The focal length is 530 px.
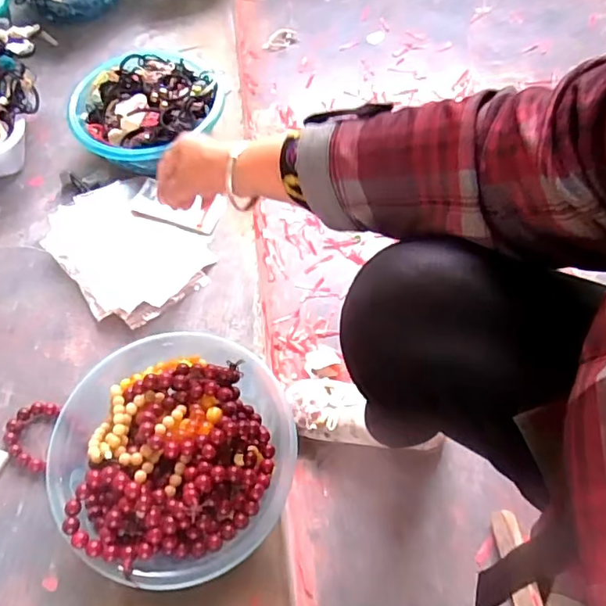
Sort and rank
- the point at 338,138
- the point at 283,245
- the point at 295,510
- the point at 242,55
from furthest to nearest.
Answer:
the point at 242,55 > the point at 283,245 > the point at 295,510 > the point at 338,138

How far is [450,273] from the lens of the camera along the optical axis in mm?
378

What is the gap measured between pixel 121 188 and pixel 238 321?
275 millimetres

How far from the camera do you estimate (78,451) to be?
0.57m

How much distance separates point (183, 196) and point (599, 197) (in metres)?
0.36

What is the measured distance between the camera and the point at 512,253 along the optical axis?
1.204ft

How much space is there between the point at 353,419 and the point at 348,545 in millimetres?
166

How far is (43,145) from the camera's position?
0.84 metres

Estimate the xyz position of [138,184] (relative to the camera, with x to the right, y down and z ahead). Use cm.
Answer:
(-25.2, -18.2, 79.2)

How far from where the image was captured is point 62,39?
0.96 m

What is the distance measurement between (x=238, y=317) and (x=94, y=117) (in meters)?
0.39

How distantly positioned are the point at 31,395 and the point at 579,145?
60.4 cm

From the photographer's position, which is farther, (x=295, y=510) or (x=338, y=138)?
(x=295, y=510)

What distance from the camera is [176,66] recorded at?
2.601 feet

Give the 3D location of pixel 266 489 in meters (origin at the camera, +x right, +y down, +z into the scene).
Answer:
(-0.037, 0.179, 0.519)

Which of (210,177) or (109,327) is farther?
(109,327)

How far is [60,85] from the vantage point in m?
0.89

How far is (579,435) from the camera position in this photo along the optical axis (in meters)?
0.27

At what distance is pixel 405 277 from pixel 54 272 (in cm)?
51.2

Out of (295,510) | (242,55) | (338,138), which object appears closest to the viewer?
(338,138)

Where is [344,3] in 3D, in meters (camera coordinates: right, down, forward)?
(0.107, -0.788, 1.364)

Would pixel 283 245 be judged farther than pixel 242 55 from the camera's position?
No

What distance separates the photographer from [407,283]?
0.38 m
